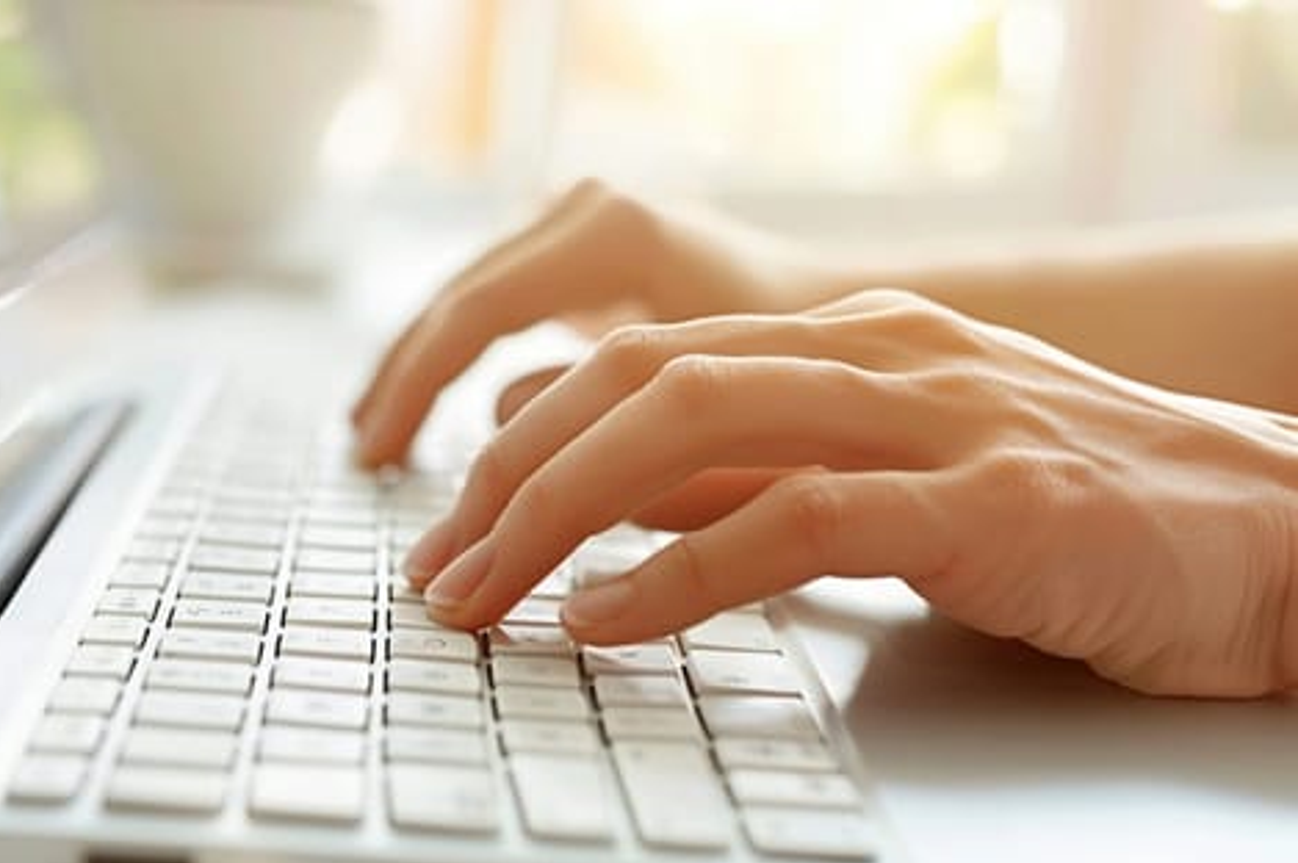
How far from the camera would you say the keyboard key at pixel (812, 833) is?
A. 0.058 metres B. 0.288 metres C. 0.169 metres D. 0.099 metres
B. 0.288 metres
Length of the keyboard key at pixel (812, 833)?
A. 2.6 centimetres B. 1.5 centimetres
B. 1.5 centimetres
